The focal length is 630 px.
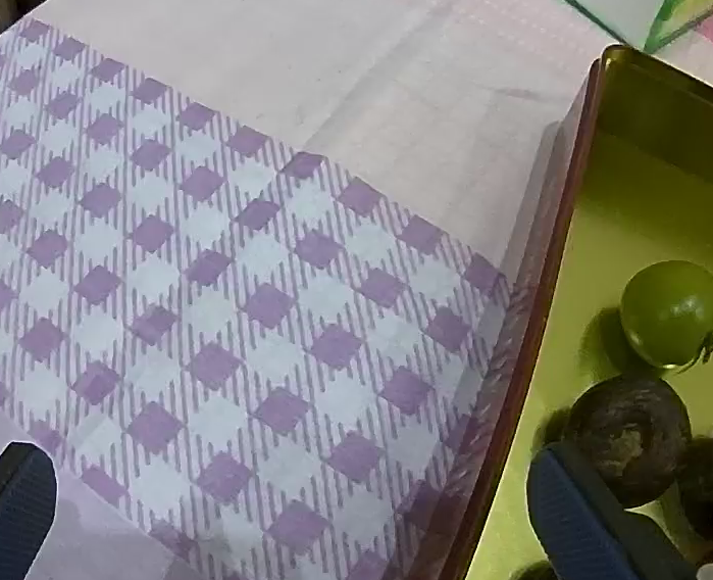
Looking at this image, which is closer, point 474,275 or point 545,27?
point 474,275

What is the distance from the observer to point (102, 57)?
0.804 ft

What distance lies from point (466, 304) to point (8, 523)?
0.513 ft

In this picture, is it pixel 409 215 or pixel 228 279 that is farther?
pixel 409 215

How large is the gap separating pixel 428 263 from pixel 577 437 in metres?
0.076

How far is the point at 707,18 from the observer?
1.119ft

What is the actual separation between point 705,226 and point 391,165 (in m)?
0.139

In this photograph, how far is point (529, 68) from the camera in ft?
0.903

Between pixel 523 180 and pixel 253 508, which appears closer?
pixel 253 508

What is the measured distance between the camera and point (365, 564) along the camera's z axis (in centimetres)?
16.3

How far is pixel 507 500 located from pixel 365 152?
0.133 metres

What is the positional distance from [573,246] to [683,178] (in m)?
0.079

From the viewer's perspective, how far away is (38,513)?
3.71 inches

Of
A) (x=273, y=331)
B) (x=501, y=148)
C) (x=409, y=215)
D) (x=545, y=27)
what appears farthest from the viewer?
(x=545, y=27)

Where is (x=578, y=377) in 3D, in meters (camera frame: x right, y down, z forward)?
(0.074, 0.029, 0.199)

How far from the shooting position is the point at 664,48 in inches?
12.20

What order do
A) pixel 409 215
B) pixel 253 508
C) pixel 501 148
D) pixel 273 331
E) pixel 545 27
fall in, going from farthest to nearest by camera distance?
pixel 545 27 > pixel 501 148 > pixel 409 215 > pixel 273 331 > pixel 253 508

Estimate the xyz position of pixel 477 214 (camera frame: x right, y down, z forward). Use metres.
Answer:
(0.044, -0.027, 0.226)

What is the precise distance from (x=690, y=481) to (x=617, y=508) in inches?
4.78

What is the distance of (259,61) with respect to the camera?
0.253 meters

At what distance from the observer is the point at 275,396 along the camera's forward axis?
184 mm

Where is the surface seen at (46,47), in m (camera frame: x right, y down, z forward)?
(-0.138, -0.110, 0.245)

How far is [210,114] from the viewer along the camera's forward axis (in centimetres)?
23.5
